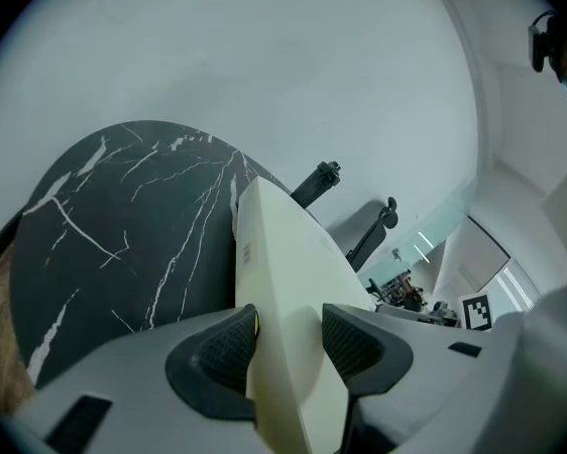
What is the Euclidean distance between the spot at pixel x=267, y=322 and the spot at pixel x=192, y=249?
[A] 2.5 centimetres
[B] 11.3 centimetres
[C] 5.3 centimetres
[B]

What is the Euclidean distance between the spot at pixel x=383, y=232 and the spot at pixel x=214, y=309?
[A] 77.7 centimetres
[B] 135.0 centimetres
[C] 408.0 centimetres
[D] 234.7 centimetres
[B]

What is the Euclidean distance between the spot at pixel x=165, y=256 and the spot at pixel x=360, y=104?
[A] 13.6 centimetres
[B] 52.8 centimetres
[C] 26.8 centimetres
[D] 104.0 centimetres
[D]

